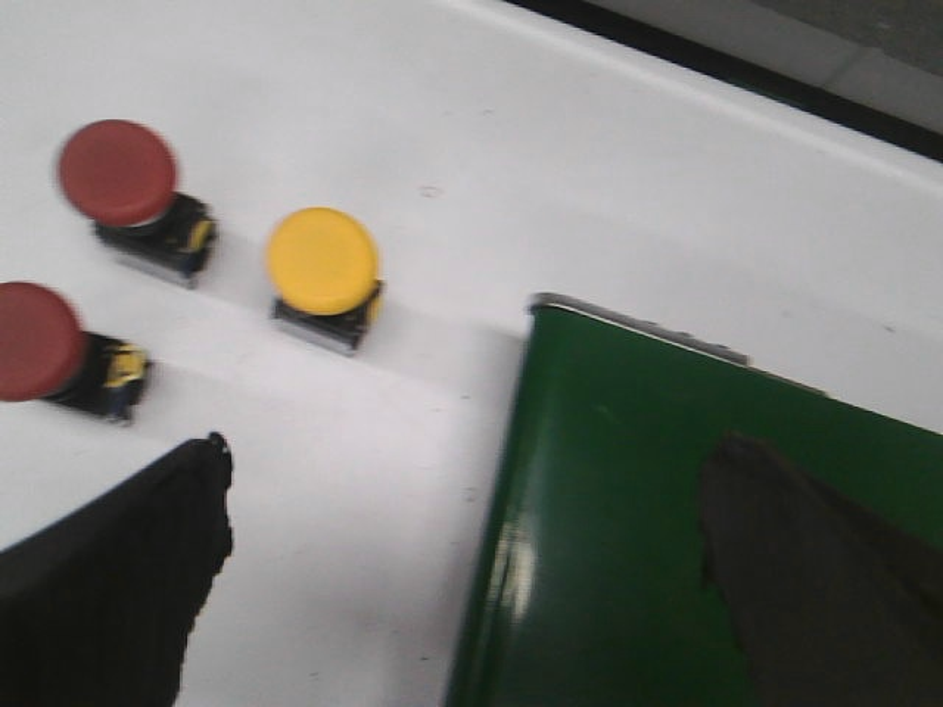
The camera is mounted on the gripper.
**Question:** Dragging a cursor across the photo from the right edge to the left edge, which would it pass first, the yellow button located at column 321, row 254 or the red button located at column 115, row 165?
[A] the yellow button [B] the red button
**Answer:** A

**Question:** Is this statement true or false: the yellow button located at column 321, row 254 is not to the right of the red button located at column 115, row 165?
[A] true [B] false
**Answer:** B

